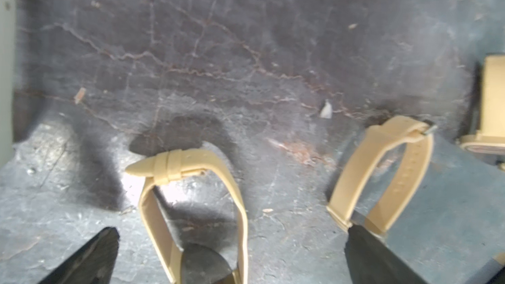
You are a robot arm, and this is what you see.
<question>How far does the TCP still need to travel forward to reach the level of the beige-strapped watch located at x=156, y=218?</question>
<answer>0.009 meters</answer>
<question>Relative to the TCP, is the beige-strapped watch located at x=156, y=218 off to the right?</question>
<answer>no</answer>
